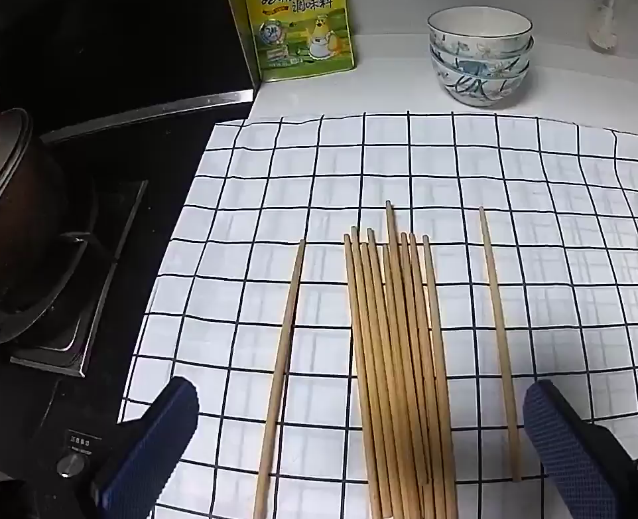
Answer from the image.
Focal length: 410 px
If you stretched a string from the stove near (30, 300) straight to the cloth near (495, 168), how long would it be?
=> 487 millimeters
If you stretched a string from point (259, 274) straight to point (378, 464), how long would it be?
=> 186 millimeters
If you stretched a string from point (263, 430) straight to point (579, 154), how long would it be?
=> 413 millimeters
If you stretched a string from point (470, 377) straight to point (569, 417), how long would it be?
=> 213 millimeters
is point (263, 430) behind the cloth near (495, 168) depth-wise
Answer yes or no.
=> No
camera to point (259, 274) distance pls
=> 353 millimeters
